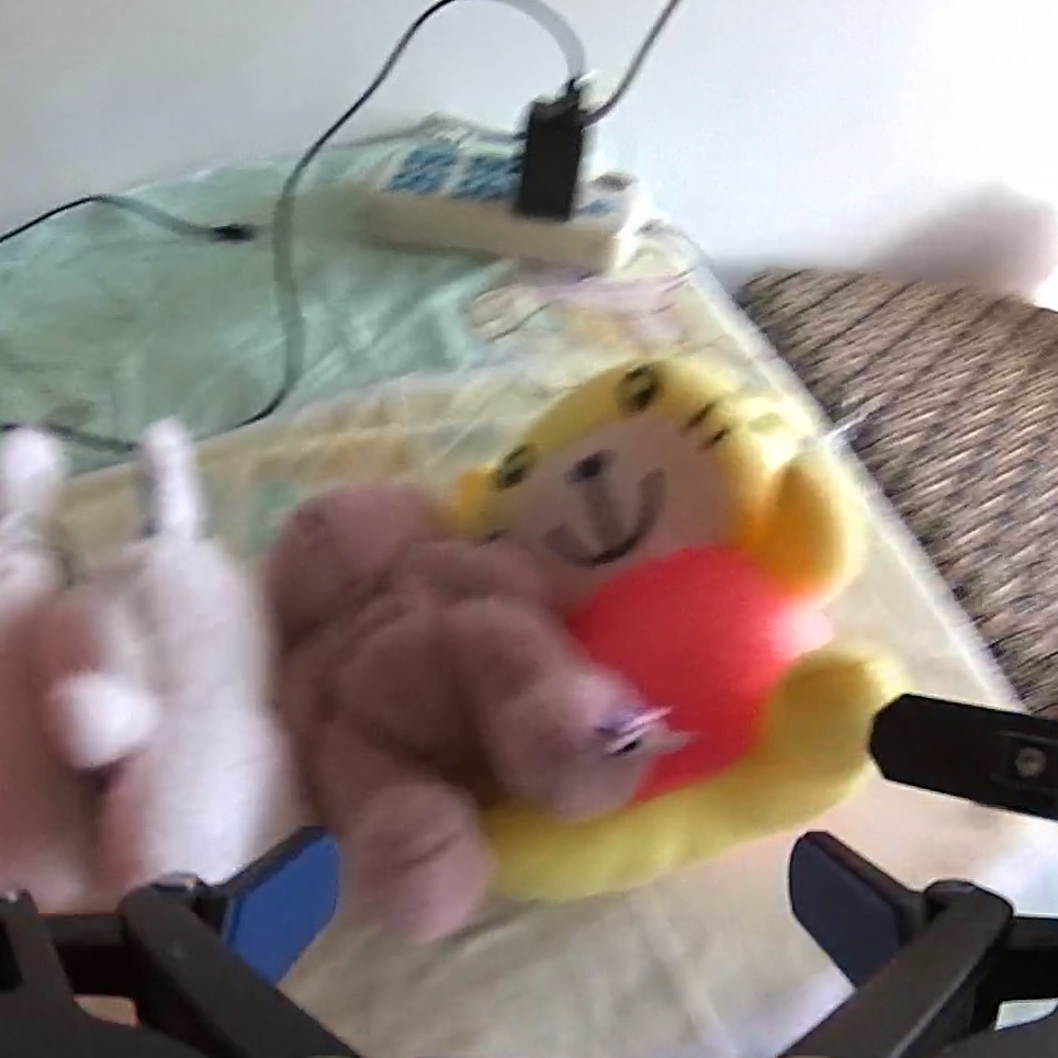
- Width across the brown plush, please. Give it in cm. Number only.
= 8.9
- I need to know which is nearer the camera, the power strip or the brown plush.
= brown plush
